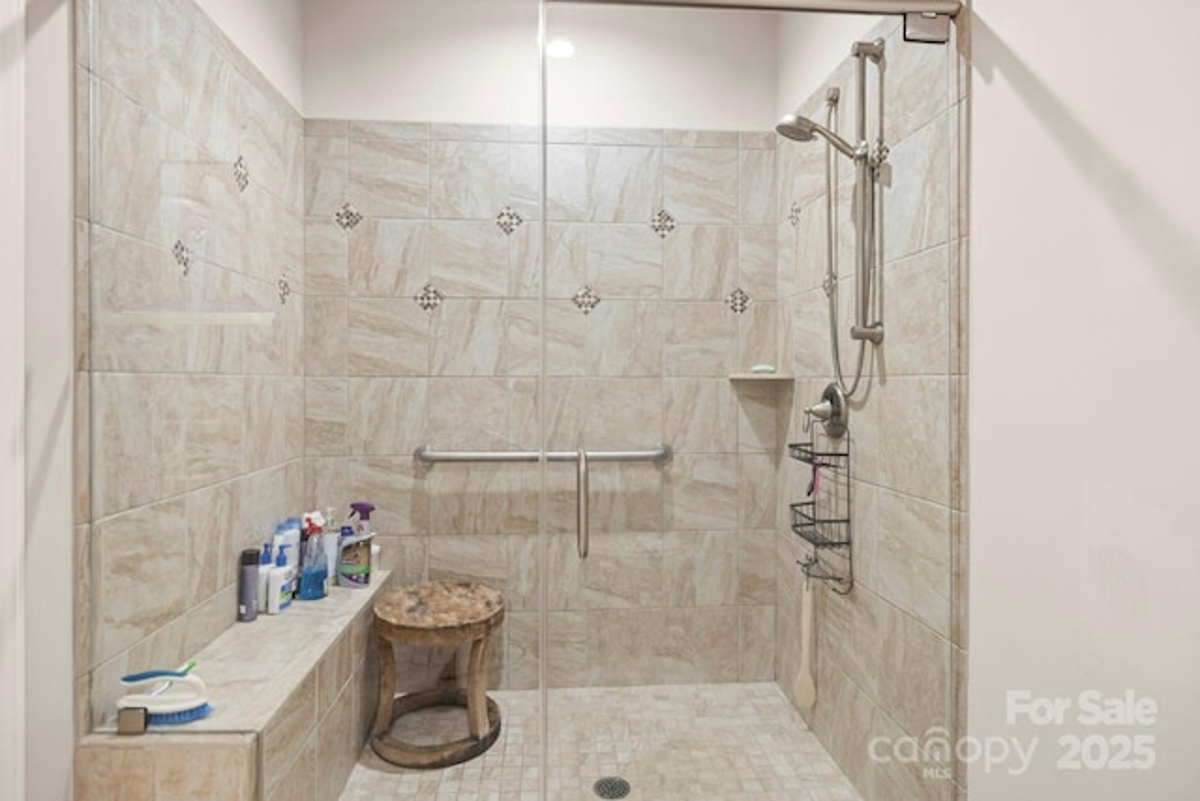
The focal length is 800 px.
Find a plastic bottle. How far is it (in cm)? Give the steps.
Position in the image: (248, 586)
Endpoints: (246, 621), (250, 548)
Span in pixels = √((250 − 246)² + (621 − 548)²) = 73 px
Real span ≈ 21.4 cm
Depth = focal length × real span / span in pixels = 800 × 21.4 / 73 = 234.5 cm
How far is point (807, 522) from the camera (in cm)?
239.3
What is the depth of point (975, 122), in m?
2.150
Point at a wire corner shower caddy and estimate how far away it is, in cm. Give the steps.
Position in the image: (825, 513)
Endpoints: (814, 426), (835, 591)
Span in pixels = √((835 − 814)² + (591 − 426)²) = 166 px
Real span ≈ 49.3 cm
Depth = focal length × real span / span in pixels = 800 × 49.3 / 166 = 237.6 cm
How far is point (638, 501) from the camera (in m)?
2.424
